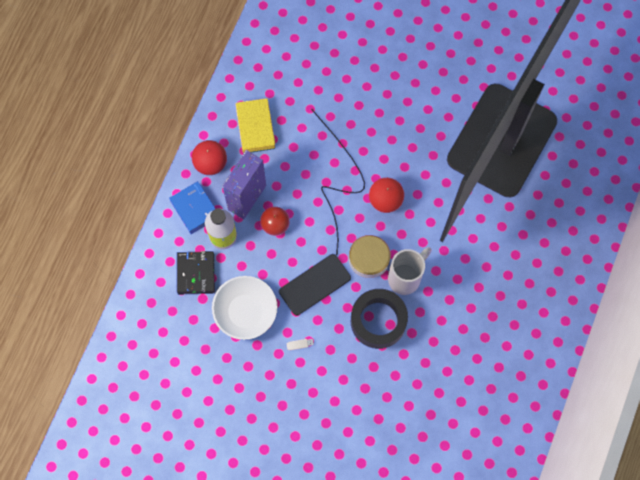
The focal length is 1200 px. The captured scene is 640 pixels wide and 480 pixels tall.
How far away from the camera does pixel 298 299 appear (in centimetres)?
243.6

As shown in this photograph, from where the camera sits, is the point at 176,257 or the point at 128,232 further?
the point at 128,232

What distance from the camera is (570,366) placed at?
7.906 ft

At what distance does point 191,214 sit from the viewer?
2462 millimetres

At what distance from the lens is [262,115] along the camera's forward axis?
2.524 meters

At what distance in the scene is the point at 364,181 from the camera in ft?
8.240

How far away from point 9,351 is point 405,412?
1211 mm

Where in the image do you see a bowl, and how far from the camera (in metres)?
[244,307], 2.436 metres

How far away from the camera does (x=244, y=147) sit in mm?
2504

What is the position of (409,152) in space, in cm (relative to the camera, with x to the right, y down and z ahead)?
(19.0, -18.5, 253.4)

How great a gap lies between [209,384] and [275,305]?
206 millimetres

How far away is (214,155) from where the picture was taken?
245.9cm

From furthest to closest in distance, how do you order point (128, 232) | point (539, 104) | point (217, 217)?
point (128, 232) → point (539, 104) → point (217, 217)

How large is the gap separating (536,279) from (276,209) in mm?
553

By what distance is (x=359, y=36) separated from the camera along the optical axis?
2607 mm

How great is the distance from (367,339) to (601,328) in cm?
45.4

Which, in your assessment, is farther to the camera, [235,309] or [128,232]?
[128,232]

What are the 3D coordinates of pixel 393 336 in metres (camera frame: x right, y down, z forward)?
(0.146, 0.192, 2.376)
